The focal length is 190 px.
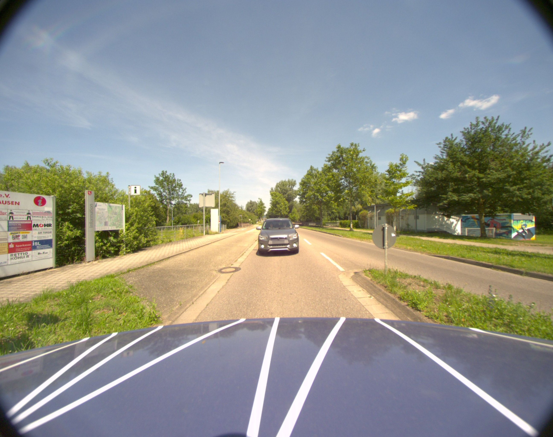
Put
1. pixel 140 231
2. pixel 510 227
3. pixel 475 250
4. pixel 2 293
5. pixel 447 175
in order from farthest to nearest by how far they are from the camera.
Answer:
pixel 510 227
pixel 447 175
pixel 475 250
pixel 140 231
pixel 2 293

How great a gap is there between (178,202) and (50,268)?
4291 cm

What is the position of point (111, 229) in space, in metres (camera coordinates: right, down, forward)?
(-6.33, 0.33, 7.40)

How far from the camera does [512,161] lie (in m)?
15.4

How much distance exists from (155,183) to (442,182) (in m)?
50.8

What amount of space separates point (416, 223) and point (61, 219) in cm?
3220

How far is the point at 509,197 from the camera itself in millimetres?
14986

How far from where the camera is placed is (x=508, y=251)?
1075 cm

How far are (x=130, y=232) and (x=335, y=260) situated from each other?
836 centimetres

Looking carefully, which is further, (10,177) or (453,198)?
(453,198)

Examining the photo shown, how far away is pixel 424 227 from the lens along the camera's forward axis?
24.5m

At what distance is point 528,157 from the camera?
46.6 feet

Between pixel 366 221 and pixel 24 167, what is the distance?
38534 millimetres

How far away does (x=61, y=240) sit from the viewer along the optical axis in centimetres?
582

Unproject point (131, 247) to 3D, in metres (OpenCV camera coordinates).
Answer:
(-6.11, 1.11, 8.14)

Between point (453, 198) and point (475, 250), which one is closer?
point (475, 250)

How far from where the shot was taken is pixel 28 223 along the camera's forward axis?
5071 millimetres

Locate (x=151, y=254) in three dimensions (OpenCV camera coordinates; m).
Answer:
(-5.73, 1.53, 8.82)

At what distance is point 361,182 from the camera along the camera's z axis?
24453 mm

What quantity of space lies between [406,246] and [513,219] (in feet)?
80.6

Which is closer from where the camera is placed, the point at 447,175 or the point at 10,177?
the point at 10,177

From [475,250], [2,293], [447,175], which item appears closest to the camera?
[2,293]

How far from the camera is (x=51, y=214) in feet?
18.3
